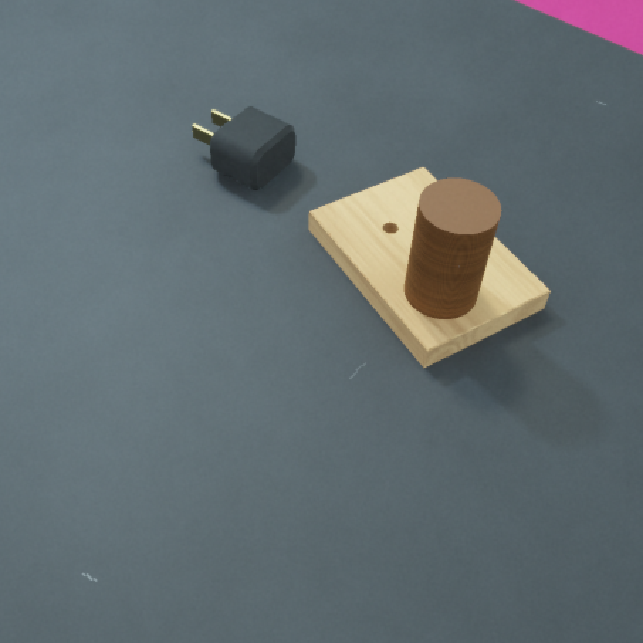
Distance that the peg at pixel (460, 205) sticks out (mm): 42 millimetres
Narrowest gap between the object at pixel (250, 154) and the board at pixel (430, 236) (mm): 29 millimetres
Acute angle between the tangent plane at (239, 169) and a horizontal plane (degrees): 89 deg
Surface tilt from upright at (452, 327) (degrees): 89 deg
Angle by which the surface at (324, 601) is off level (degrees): 0 deg
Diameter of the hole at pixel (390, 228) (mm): 6 millimetres
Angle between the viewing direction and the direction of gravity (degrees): 39 deg
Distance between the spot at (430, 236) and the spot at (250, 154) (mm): 98 millimetres
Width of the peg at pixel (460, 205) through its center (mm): 27 millimetres
